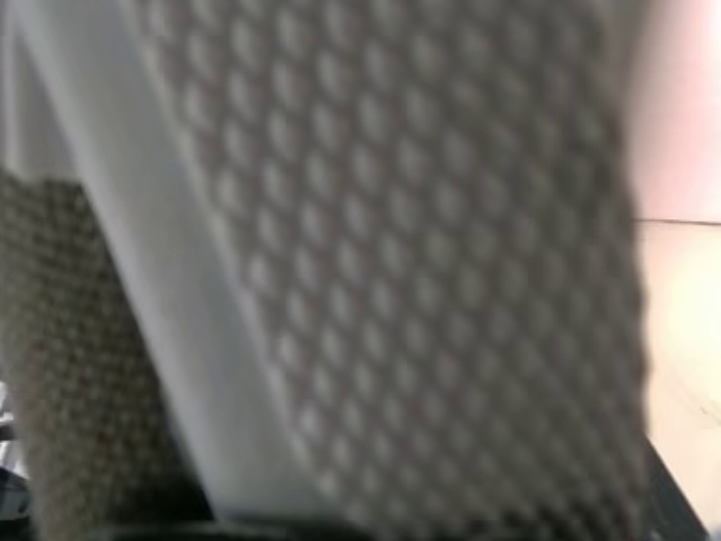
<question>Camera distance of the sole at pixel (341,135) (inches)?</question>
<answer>2 in</answer>
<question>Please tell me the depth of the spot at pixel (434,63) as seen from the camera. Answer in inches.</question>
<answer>2 in</answer>
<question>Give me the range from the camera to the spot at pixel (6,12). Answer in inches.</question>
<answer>2 in</answer>
